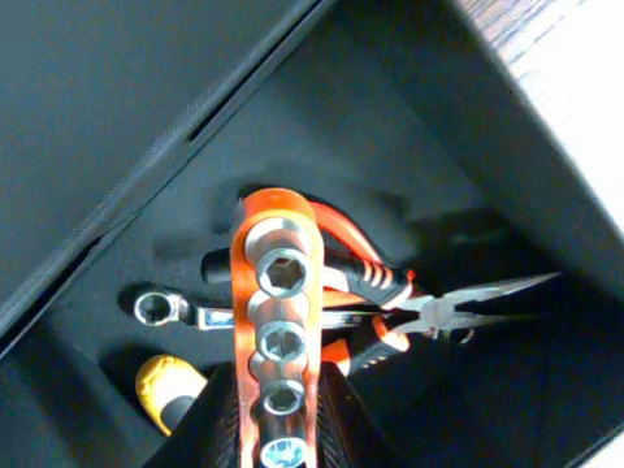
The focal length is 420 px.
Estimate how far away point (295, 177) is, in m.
0.193
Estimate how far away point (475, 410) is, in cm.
19.7
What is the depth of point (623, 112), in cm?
20.5
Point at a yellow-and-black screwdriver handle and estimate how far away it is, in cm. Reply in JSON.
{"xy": [167, 382], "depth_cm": 19.4}
